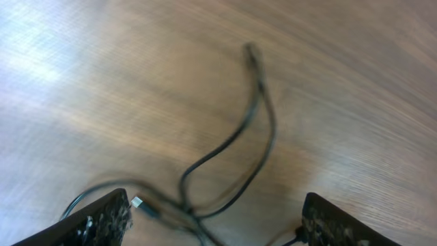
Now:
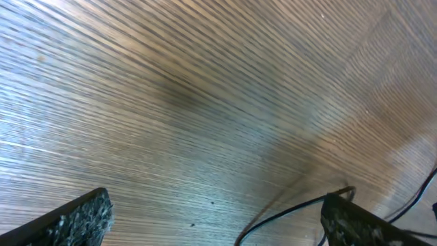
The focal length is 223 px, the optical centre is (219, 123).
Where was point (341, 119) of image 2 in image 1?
[282, 159]
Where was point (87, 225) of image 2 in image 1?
on the gripper
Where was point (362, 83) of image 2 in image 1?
[289, 132]
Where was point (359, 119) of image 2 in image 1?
[298, 157]
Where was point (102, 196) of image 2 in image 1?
on the gripper
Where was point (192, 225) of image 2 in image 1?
out of view
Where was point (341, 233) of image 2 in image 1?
on the gripper
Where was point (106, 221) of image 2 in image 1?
on the gripper
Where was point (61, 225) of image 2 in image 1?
on the gripper
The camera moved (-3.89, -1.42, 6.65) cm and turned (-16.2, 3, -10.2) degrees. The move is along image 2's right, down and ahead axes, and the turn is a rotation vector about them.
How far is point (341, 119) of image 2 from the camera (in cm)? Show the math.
Same point in image 1: (282, 159)
Lens distortion: small
Without the rotation = (282, 159) rotated by (16.2, -3, 10.2) degrees = (267, 105)
Shift in x = 267 − 341 = -74 px
Pixels from centre = 267 − 219 = 48 px
Depth = (focal length × move right − pixels from centre × move ahead) ÷ shift = (223 × (-3.89) − 48 × 6.65) ÷ (-74) = (-867.47 − 319.2) ÷ (-74) = -1186.67 ÷ (-74) = 16.0 cm
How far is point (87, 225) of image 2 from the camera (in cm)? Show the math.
Same point in image 1: it moves with the camera, so can't triangulate
Depth by eye ≈ 8.0 cm
